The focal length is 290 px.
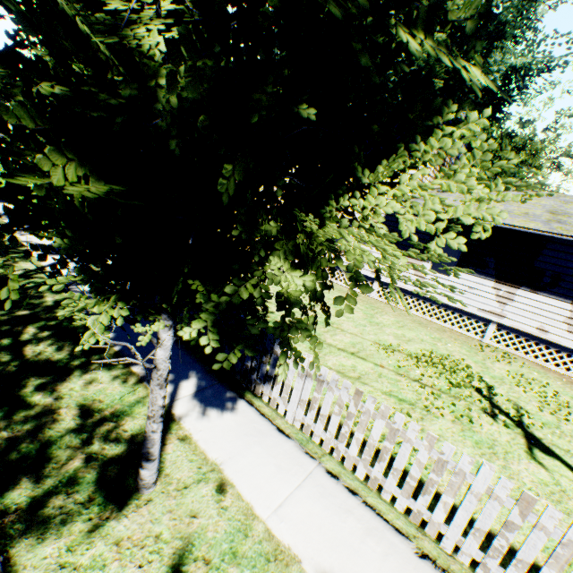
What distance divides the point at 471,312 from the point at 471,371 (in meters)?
4.04

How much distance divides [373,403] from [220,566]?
2386mm

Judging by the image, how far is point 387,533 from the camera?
3391 millimetres

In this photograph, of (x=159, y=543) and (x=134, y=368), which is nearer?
(x=159, y=543)

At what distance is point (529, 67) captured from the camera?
2462cm

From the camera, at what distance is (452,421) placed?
598cm

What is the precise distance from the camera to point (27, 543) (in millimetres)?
2572

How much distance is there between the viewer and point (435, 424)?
5.75 m

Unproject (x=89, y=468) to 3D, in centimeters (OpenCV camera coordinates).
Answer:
(-227, 210, 331)

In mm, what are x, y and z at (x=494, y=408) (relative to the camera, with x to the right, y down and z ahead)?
(4995, 2933, 6875)

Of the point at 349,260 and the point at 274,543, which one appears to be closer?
the point at 349,260

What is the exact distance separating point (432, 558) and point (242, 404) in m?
3.12

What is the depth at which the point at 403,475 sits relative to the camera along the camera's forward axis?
4.36m

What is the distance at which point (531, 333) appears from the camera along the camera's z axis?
10.5m

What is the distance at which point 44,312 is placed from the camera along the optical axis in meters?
6.21

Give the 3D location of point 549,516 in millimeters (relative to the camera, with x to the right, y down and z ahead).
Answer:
(2558, 2236, 2789)

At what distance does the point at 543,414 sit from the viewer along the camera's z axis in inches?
281

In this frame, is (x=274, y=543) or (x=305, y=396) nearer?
(x=274, y=543)

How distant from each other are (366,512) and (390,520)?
301 millimetres

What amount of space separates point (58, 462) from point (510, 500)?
498cm

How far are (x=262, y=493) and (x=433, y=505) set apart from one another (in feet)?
8.06

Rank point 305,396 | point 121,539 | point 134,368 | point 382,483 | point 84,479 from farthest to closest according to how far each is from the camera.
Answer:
point 134,368
point 305,396
point 382,483
point 84,479
point 121,539

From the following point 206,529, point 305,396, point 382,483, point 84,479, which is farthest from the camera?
point 305,396
